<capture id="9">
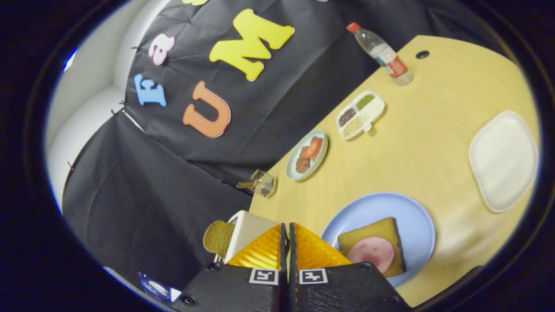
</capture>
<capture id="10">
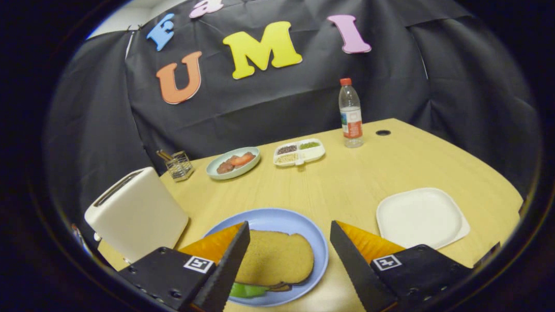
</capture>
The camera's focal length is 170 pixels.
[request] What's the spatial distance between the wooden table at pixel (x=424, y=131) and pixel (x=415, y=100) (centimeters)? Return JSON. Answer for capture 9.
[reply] {"estimate_cm": 12.3}
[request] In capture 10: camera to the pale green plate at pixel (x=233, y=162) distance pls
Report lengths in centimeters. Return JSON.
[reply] {"estimate_cm": 56.6}
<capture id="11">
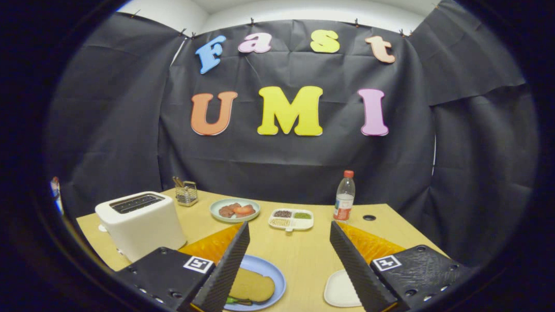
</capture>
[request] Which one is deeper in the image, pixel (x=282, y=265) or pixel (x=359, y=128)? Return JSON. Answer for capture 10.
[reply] {"estimate": "pixel (x=359, y=128)"}
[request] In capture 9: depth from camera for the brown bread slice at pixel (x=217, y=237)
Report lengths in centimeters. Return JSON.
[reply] {"estimate_cm": 28.6}
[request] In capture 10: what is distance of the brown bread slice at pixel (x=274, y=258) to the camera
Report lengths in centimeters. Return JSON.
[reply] {"estimate_cm": 16.8}
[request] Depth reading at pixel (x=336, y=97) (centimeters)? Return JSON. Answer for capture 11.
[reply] {"estimate_cm": 83.3}
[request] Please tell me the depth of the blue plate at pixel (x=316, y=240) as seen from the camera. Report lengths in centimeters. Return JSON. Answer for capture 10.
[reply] {"estimate_cm": 19.3}
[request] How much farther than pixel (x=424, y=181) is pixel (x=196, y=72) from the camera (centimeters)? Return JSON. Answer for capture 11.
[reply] {"estimate_cm": 26.6}
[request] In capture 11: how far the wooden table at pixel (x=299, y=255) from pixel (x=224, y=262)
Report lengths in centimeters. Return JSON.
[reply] {"estimate_cm": 36.6}
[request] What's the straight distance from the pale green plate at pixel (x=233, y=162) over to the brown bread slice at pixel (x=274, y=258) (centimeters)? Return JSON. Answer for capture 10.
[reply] {"estimate_cm": 44.0}
